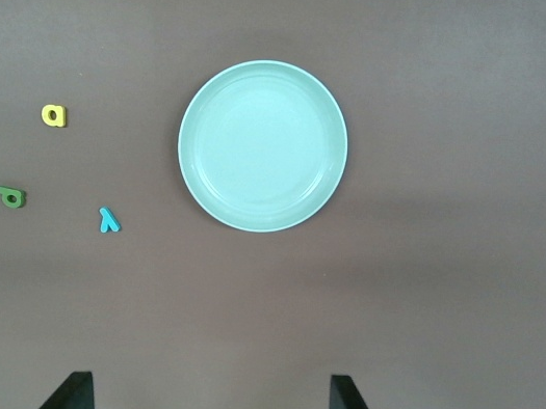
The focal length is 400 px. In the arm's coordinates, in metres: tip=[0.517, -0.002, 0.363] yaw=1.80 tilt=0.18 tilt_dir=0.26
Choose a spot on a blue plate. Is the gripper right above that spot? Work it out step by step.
Blue plate: at (263, 136)
Spot straight below the gripper: (228, 202)
Offset right in the image ≈ 0.043 m
Offset up in the image ≈ 0.080 m
Image right, in the arm's axes = (cos(yaw), sin(yaw)) = (cos(1.80), sin(1.80)) = (-0.227, 0.974)
Image up, in the arm's axes = (-sin(yaw), cos(yaw)) = (-0.974, -0.227)
Move = offset right × image right + offset up × image up = 0.043 × (-0.227, 0.974) + 0.080 × (-0.974, -0.227) = (-0.088, 0.024) m
New position = tip + move = (0.517, -0.002) + (-0.088, 0.024) = (0.429, 0.022) m
Length of the move = √((-0.088)² + 0.024²) = 0.091 m
Lined up (within 0.02 m)? 0.091 ≥ 0.02, so no
